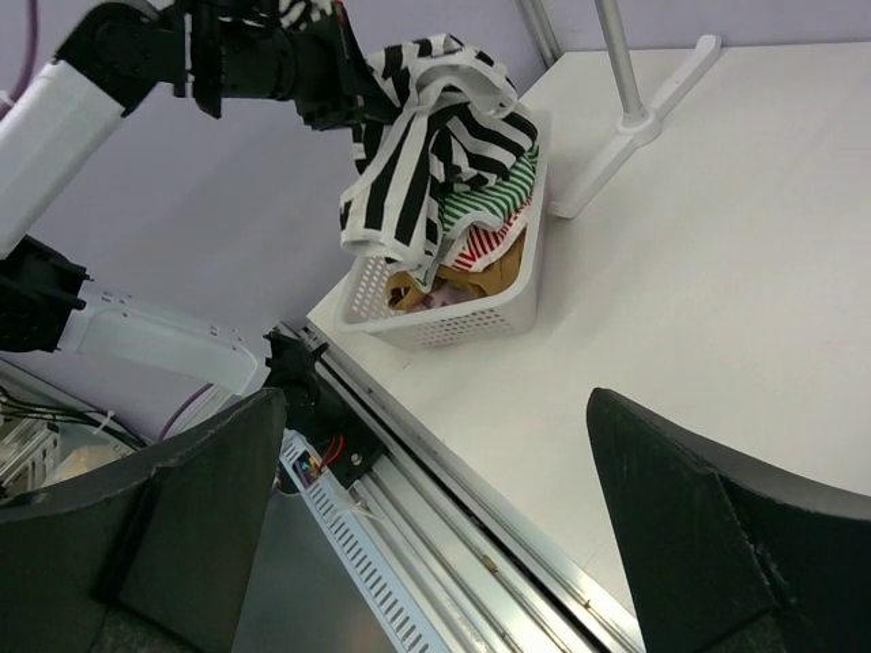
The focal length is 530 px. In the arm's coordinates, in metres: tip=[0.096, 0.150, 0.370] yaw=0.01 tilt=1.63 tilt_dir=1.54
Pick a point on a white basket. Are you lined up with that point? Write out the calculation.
White basket: pixel (506, 313)
Where the gripper would land, going straight down: below the picture
Gap right in the picture ~ -0.075 m
Gap up in the picture ~ 0.331 m
Picture right, in the arm's axes = (cos(yaw), sin(yaw)) = (cos(0.01), sin(0.01)) = (1.000, 0.010)
Picture up, in the arm's axes = (-sin(yaw), cos(yaw)) = (-0.010, 1.000)
Move = gap right * picture right + gap up * picture up = -0.075 * (1.000, 0.010) + 0.331 * (-0.010, 1.000) = (-0.078, 0.330) m
New position = tip + move = (0.096, 0.150) + (-0.078, 0.330) = (0.018, 0.480) m
Length of the move = sqrt((-0.078)**2 + 0.330**2) = 0.339 m
Lined up (within 0.02 m)? 0.339 >= 0.02, so no
